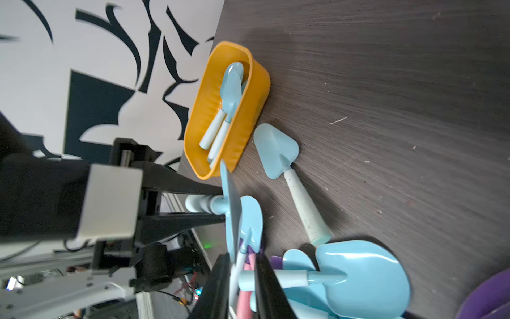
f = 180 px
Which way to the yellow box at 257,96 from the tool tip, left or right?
right
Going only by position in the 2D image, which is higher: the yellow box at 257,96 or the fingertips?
the yellow box at 257,96
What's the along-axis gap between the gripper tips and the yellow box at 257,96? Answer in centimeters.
25.9
